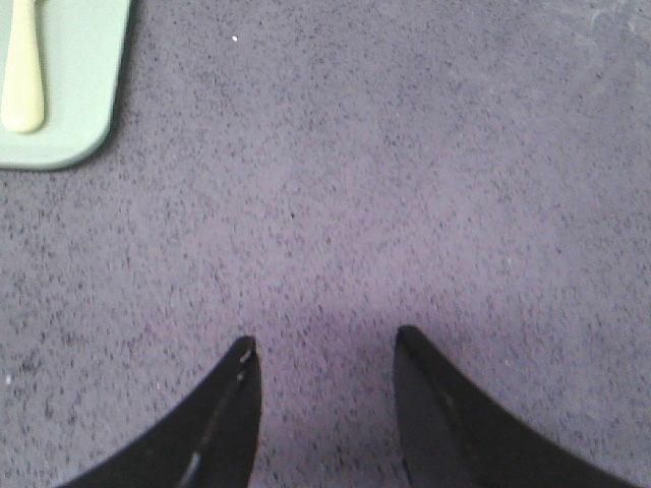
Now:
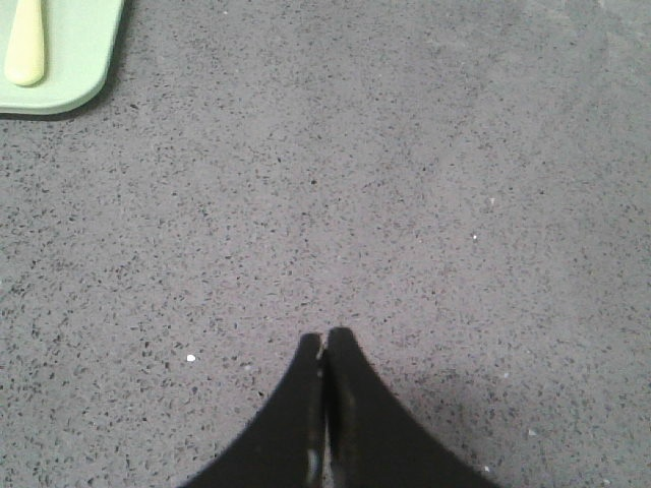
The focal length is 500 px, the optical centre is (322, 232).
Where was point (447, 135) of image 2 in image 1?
[466, 186]
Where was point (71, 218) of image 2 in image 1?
[79, 287]
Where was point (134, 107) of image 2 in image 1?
[141, 155]
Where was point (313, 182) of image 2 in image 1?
[328, 242]
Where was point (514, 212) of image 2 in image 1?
[532, 276]
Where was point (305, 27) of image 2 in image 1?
[320, 57]
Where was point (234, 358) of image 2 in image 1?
hidden
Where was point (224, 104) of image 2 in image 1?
[235, 150]
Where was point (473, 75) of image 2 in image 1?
[495, 115]
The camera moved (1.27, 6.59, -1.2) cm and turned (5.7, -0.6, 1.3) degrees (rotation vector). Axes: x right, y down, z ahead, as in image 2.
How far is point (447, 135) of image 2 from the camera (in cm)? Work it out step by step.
Same point in image 1: (466, 186)
Lens distortion: small
Corrected for the turn = (466, 186) rotated by (-5.7, 0.6, -1.3) degrees = (471, 232)
Disparity in y = 232 − 135 = 97 px
Pixels from centre = 232 − 232 = 0 px
Depth = (focal length × move down − pixels from centre × move ahead) / disparity = (500 × 6.59 − 0 × (-1.2)) / 97 = (3295 − 0) / 97 = 3295 / 97 = 34.0 cm
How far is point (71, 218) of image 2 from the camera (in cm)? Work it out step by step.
Same point in image 1: (79, 287)
Lens distortion: small
Corrected for the turn = (79, 287) rotated by (-5.7, 0.6, -1.3) degrees = (83, 343)
Disparity in y = 343 − 218 = 125 px
Pixels from centre = 343 − 232 = 111 px
Depth = (focal length × move down − pixels from centre × move ahead) / disparity = (500 × 6.59 − 111 × (-1.2)) / 125 = (3295 − (-133.2)) / 125 = 3428.2 / 125 = 27.4 cm
